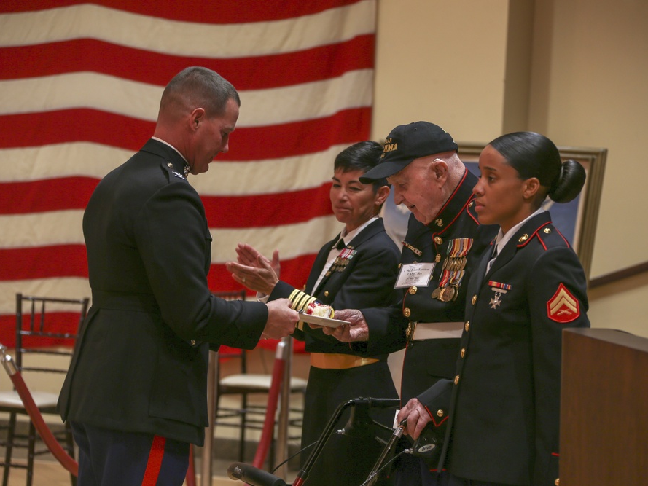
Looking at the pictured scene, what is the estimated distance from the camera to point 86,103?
419 inches

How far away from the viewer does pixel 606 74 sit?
9115mm

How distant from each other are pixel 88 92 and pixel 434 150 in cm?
640

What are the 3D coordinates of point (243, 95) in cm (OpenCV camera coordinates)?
(-55, -101, 1047)

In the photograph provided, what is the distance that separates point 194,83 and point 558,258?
3.75 ft

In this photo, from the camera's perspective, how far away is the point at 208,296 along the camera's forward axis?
3596 mm

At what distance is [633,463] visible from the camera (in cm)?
175

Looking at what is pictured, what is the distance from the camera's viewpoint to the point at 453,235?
4496mm

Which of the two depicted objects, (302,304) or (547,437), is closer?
(547,437)

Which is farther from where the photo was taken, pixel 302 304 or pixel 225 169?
pixel 225 169

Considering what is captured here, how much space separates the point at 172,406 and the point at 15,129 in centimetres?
764

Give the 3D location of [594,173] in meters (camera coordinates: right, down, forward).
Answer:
(1.50, -0.39, 8.51)

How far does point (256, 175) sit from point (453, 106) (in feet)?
5.59

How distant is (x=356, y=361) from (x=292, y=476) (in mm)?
4590

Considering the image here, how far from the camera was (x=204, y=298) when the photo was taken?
3541 millimetres

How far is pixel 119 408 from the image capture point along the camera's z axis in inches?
138

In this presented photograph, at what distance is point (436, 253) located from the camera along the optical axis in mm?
4601

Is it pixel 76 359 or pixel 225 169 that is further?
pixel 225 169

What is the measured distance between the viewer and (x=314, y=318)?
14.6 ft

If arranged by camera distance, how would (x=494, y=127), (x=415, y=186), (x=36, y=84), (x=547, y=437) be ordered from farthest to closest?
(x=36, y=84)
(x=494, y=127)
(x=415, y=186)
(x=547, y=437)

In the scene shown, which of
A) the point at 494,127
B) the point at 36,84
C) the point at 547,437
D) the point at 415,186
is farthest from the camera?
the point at 36,84

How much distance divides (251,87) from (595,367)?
8.70m

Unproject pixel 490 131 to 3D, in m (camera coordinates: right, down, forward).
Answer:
(0.99, -0.67, 9.15)
